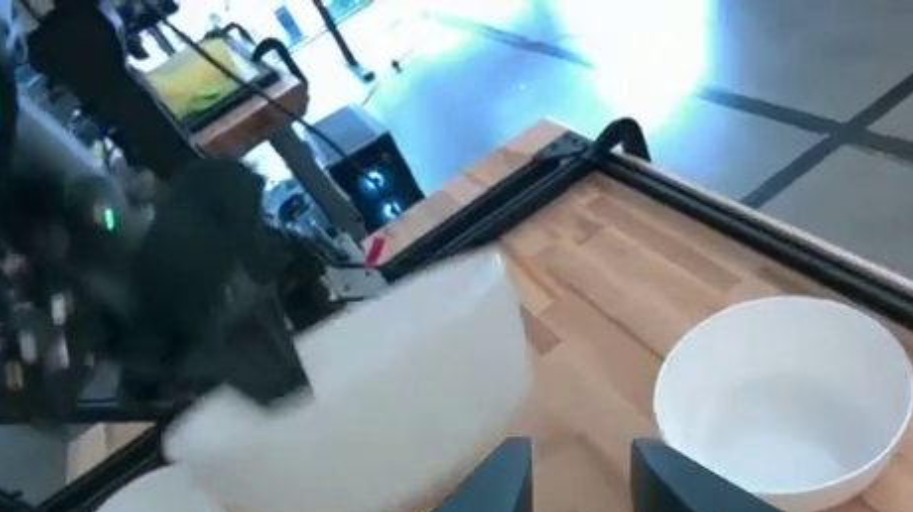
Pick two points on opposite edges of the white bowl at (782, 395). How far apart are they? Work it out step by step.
True span ≈ 15.2 cm
Edge pixels: (686, 335), (892, 450)
Span in pixels = √((892 - 686)² + (450 - 335)²) = 236 px
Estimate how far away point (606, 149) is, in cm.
76.9
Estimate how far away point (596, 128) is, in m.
2.691
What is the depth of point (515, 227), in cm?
76.9
